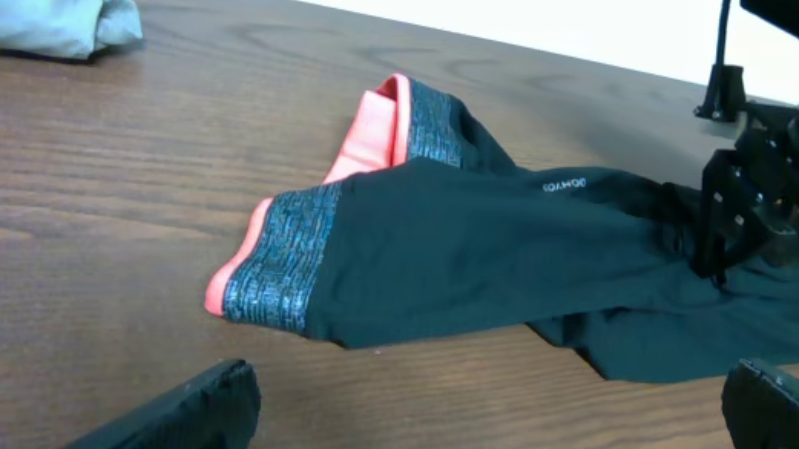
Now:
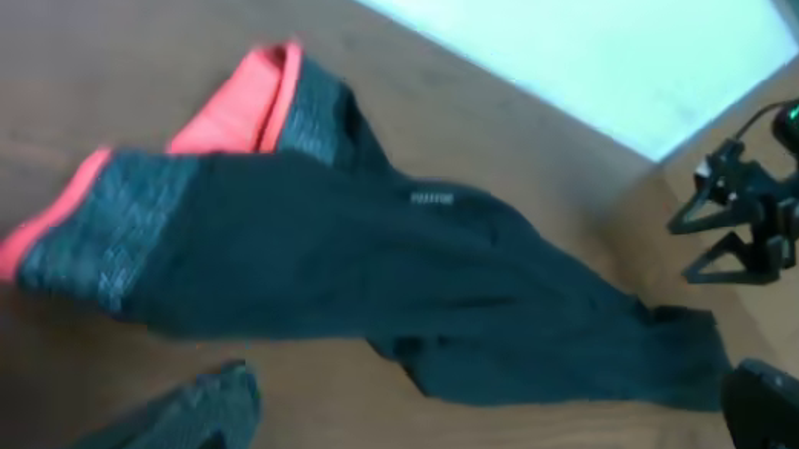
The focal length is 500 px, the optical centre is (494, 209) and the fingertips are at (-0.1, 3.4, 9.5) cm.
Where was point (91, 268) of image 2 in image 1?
[276, 293]
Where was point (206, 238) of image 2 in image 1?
[362, 251]
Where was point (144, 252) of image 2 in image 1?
[313, 272]
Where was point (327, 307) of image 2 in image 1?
[487, 299]
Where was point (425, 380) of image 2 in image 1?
[601, 362]
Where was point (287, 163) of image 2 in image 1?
[417, 172]
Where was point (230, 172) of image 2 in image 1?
[369, 190]
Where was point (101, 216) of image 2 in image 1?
[275, 249]
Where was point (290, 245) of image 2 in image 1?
[437, 246]
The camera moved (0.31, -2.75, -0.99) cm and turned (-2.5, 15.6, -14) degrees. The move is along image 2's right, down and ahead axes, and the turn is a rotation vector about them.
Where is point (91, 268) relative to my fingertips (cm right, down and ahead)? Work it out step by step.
Same point in image 1: (276, 293)
Lens distortion: small
Corrected for the turn = (276, 293) rotated by (2.5, -15.6, 14) degrees = (75, 201)
Disparity in y = 201 - 268 = -67 px
Pixels from centre = 201 - 209 = -8 px
Depth = (focal length × move down - pixels from centre × move ahead) / disparity = (500 × (-2.75) - (-8) × (-0.99)) / (-67) = (-1375 - 7.92) / (-67) = -1382.92 / (-67) = 20.6 cm
Right of the camera ≈ -16.8 cm
Down from the camera ≈ 2.5 cm
Offset = (right, down, depth) - fingertips = (-16.8, 2.5, 20.6) - (-0.1, 3.4, 9.5) = (-16.7, -0.9, 11.1) cm
Between the fingers? no
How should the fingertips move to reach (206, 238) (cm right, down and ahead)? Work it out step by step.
Same point in image 1: (362, 251)
Lens distortion: small
Corrected for the turn = (362, 251) rotated by (2.5, -15.6, 14) degrees = (198, 178)
Disparity in y = 178 - 238 = -60 px
Pixels from centre = 178 - 209 = -31 px
Depth = (focal length × move down - pixels from centre × move ahead) / disparity = (500 × (-2.75) - (-31) × (-0.99)) / (-60) = (-1375 - 30.69) / (-60) = -1405.69 / (-60) = 23.4 cm
Right of the camera ≈ -13.6 cm
Down from the camera ≈ 1.4 cm
Offset = (right, down, depth) - fingertips = (-13.6, 1.4, 23.4) - (-0.1, 3.4, 9.5) = (-13.5, -2.0, 13.9) cm
Between the fingers? no
